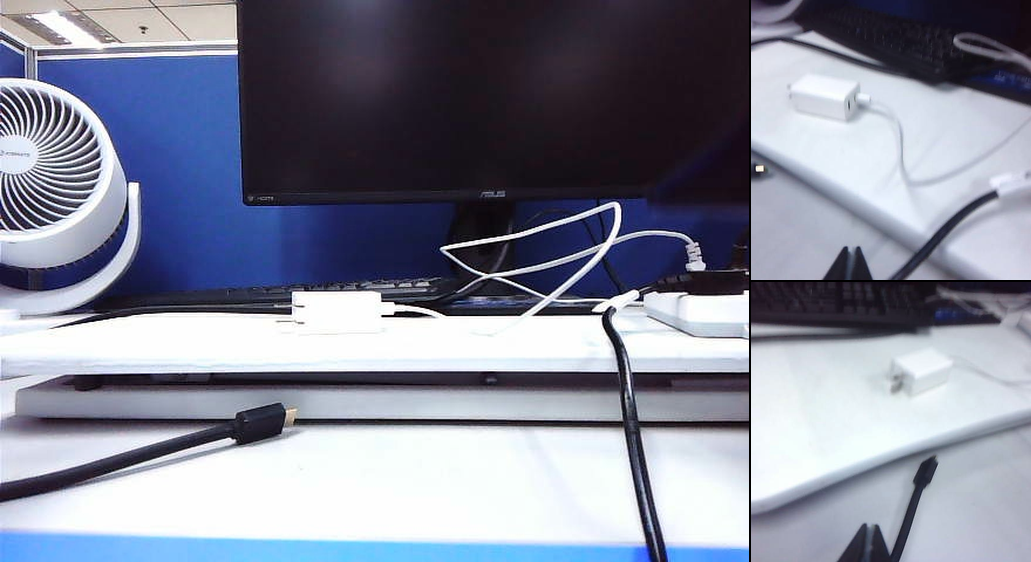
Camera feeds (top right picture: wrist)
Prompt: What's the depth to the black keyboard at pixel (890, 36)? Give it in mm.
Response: I'd say 464 mm.

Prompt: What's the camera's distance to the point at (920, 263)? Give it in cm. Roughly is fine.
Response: I'd estimate 18 cm.

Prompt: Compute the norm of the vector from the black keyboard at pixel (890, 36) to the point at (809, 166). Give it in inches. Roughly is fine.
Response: Around 12 in.

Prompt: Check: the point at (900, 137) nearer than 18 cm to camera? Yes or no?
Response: No

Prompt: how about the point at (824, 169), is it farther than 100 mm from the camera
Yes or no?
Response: Yes

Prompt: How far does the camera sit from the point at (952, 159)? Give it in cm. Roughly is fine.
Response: It's roughly 27 cm from the lens.

